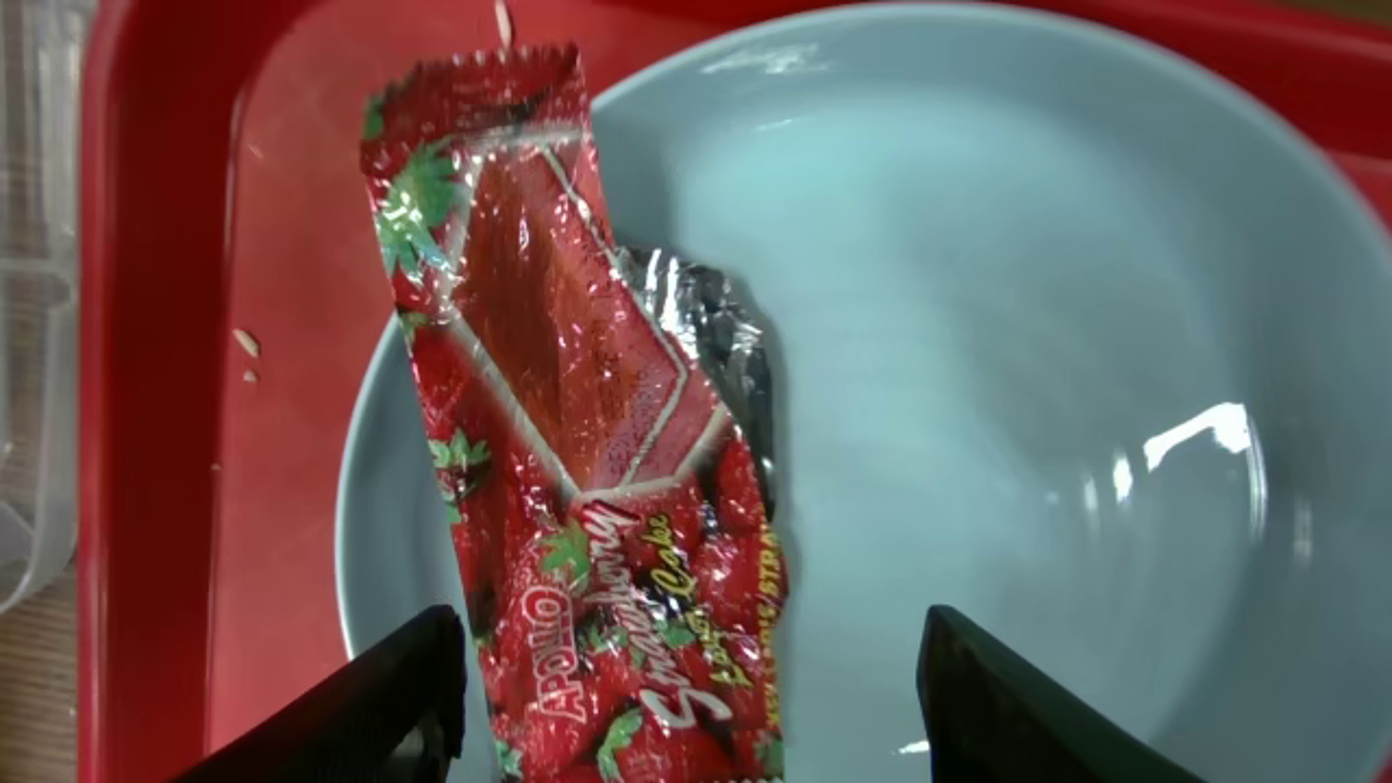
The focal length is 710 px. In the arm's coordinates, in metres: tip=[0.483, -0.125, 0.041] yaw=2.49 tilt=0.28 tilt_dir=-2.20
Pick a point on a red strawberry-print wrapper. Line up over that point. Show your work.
Red strawberry-print wrapper: pixel (588, 340)
Where the gripper would land: (692, 556)
Error right in the picture ~ -0.016 m
Error up in the picture ~ 0.039 m
Picture right, in the arm's axes = (cos(yaw), sin(yaw)) = (cos(2.49), sin(2.49)) = (-0.795, 0.606)
Picture up, in the arm's axes = (-sin(yaw), cos(yaw)) = (-0.606, -0.795)
Move = error right * picture right + error up * picture up = -0.016 * (-0.795, 0.606) + 0.039 * (-0.606, -0.795) = (-0.011, -0.041) m
Goal = tip + move = (0.483, -0.125) + (-0.011, -0.041) = (0.472, -0.166) m
Distance to move = sqrt((-0.011)**2 + (-0.041)**2) = 0.042 m
Already lined up (within 0.02 m)? 0.042 >= 0.02, so no
